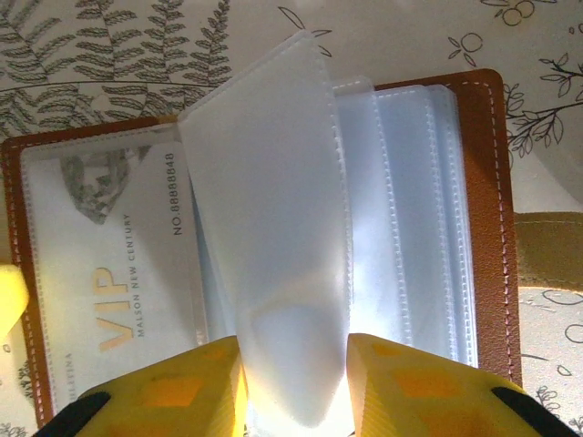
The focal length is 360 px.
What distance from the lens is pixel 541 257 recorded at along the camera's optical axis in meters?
0.100

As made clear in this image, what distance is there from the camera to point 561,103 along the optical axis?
0.329ft

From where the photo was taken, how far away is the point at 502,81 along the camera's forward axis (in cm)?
10.2

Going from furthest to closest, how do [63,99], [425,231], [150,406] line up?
[63,99] > [425,231] > [150,406]

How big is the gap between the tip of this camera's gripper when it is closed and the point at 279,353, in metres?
0.012

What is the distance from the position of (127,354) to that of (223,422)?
6.1 centimetres

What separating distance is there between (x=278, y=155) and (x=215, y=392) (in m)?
0.062

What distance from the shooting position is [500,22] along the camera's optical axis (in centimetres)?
10.2

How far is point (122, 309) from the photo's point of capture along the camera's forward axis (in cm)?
11.1

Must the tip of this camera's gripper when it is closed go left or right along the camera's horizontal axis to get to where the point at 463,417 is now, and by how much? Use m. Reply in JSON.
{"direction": "right", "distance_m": 0.027}

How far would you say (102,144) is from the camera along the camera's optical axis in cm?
11.1

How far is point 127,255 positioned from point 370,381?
81 mm

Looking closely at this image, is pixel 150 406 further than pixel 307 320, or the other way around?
pixel 307 320

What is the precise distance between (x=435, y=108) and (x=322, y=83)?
3.3 centimetres

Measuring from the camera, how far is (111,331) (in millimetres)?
112

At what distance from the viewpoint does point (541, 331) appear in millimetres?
103

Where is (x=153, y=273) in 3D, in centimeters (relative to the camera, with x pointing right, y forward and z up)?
(-4.3, 10.9, -1.7)

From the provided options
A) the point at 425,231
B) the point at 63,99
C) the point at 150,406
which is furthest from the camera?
the point at 63,99

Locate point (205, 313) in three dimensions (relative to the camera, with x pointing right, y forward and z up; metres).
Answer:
(-0.027, 0.108, -0.029)

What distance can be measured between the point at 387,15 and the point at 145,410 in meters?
0.118

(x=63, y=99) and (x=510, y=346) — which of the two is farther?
(x=63, y=99)

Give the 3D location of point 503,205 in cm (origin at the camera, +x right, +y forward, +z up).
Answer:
(5.8, 9.8, 0.4)

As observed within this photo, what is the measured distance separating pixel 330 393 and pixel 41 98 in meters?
0.137

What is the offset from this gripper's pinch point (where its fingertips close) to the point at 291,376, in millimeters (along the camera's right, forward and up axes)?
(-2, 10, -11)

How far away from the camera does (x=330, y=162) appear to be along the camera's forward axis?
99 millimetres

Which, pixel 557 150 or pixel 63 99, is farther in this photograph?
pixel 63 99

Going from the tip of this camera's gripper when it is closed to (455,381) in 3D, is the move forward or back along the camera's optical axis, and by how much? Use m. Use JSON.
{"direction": "back", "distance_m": 0.027}
